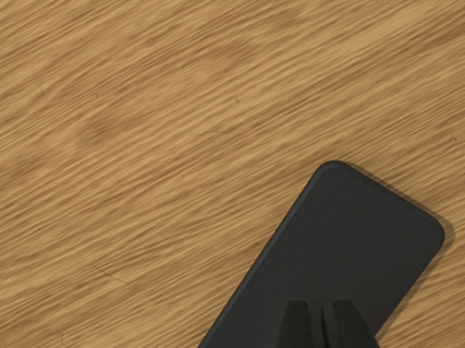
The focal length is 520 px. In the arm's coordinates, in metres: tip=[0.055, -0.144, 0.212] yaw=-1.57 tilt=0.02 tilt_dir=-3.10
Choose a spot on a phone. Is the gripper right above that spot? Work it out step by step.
Phone: pixel (329, 259)
Where the gripper would land: (295, 165)
Error right in the picture ≈ 0.017 m
Error up in the picture ≈ -0.043 m
Picture right, in the arm's axes = (cos(yaw), sin(yaw)) = (cos(-1.57), sin(-1.57)) = (0.001, -1.000)
Picture up, in the arm's axes = (-sin(yaw), cos(yaw)) = (1.000, 0.001)
Move = error right × picture right + error up × picture up = 0.017 × (0.001, -1.000) + (-0.043) × (1.000, 0.001) = (-0.043, -0.017) m
Goal = tip + move = (0.055, -0.144) + (-0.043, -0.017) = (0.012, -0.161) m
Distance to move = √((-0.043)² + (-0.017)²) = 0.046 m
Lined up (within 0.02 m)? 0.046 ≥ 0.02, so no
